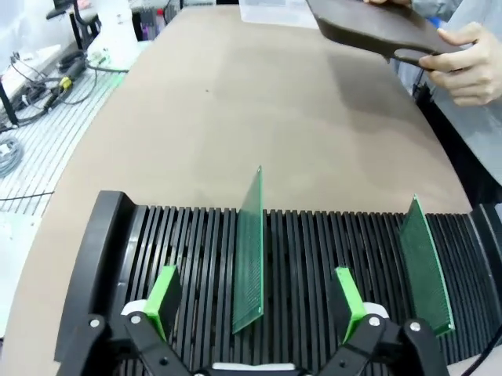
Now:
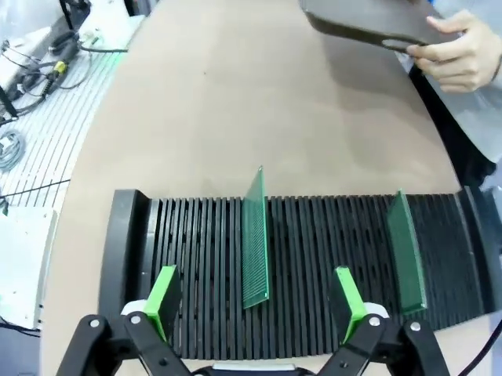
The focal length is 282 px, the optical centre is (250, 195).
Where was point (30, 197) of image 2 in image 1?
[21, 205]
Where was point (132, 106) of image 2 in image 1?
[131, 117]
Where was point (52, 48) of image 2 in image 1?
[60, 65]
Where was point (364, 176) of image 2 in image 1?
[373, 195]
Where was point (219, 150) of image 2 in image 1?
[216, 163]
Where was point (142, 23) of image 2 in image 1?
[148, 46]
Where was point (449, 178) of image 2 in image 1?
[462, 201]
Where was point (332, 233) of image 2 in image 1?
[338, 252]
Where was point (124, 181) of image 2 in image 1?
[112, 185]
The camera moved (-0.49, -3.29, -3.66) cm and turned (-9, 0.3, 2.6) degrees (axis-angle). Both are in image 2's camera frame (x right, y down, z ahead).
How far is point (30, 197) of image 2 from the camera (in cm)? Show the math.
In image 1: (21, 205)
Lens distortion: too large to triangulate
Depth: about 49.7 cm
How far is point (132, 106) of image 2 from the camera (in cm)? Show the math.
In image 1: (131, 117)
Lens distortion: too large to triangulate
Depth: about 42.9 cm
